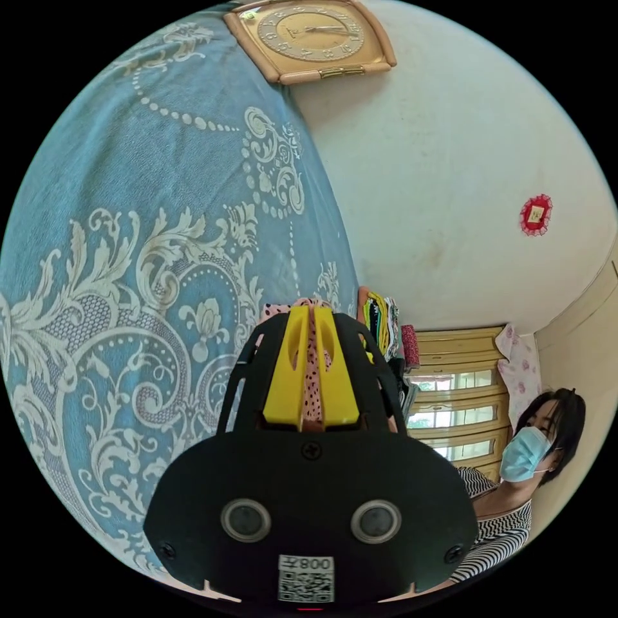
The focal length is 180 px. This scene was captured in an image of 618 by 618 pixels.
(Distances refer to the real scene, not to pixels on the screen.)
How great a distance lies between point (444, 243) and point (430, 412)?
1849 mm

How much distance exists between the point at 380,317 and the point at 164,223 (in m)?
1.190

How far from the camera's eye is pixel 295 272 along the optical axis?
398 millimetres

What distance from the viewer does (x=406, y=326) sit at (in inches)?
64.65

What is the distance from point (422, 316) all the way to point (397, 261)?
0.999m

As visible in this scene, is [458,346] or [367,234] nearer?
[367,234]

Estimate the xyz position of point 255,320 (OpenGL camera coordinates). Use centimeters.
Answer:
(-8.4, -0.9, -27.0)

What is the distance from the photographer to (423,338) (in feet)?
6.625

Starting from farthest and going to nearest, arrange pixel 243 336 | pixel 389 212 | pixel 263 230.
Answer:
pixel 389 212 > pixel 263 230 > pixel 243 336

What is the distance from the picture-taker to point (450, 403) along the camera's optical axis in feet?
5.179

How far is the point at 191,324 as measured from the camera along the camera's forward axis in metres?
0.166

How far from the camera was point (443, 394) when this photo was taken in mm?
1661

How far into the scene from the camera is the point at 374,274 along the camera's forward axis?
127.9 cm

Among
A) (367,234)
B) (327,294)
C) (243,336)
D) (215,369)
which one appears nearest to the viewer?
(215,369)

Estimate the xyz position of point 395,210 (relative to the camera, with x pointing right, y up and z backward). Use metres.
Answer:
(0.433, 0.527, -0.772)

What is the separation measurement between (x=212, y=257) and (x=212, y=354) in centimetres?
11.6

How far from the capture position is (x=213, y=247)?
0.193 m

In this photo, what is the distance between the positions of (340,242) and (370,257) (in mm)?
408

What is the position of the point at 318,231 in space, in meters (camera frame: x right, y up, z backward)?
(0.025, 0.263, -0.538)

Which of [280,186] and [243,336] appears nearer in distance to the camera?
[243,336]

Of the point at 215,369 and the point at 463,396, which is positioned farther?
the point at 463,396

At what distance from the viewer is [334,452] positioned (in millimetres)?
46

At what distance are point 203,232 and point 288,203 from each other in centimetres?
25.6
